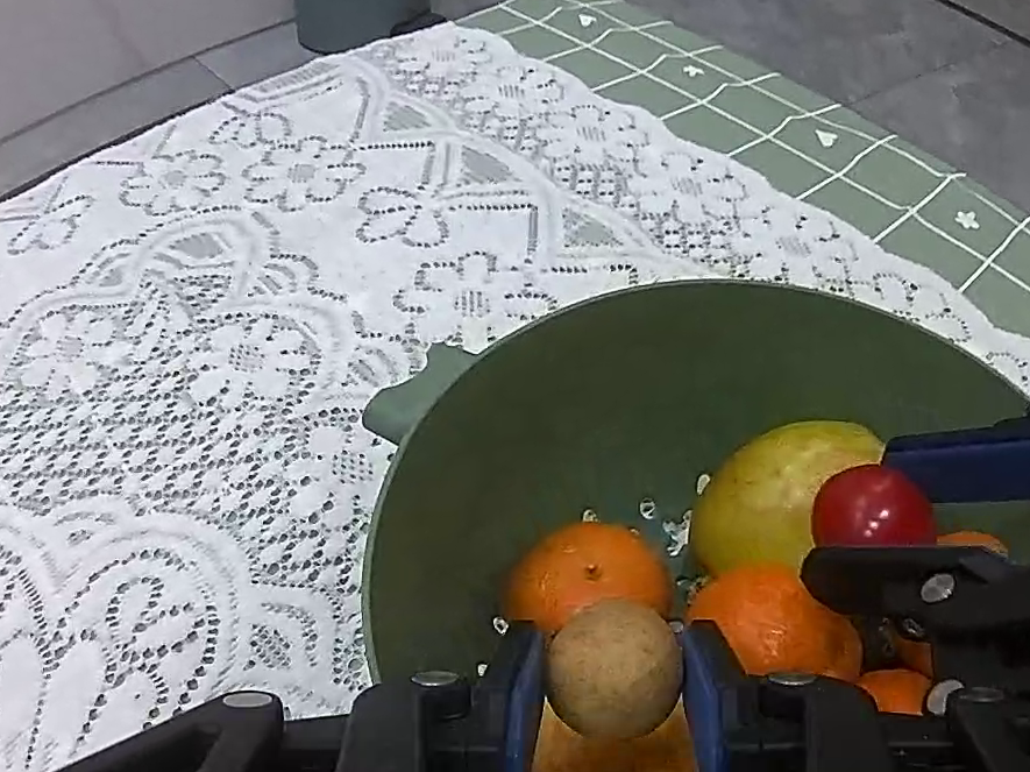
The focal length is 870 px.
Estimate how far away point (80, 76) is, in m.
1.184
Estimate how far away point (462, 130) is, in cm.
44.4
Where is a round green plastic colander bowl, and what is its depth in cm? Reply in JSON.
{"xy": [620, 397], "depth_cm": 26.0}
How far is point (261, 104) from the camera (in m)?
0.455
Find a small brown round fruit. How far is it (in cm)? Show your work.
Location: (615, 659)
Opposite edges: (614, 600), (614, 738)
Size in pixels = 738 - 600 = 138 px
Physical size ≈ 2.4 cm
Distance = focal length × physical size / size in pixels = 870 × 2.4 / 138 = 15.1 cm
